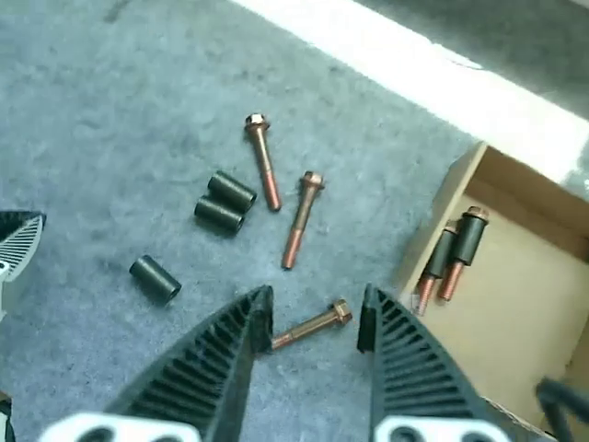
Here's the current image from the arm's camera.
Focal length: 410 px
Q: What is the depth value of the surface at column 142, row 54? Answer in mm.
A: 340mm
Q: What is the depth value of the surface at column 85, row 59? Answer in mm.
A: 336mm
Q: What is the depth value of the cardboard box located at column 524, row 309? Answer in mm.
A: 320mm
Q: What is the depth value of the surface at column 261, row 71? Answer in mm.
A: 346mm
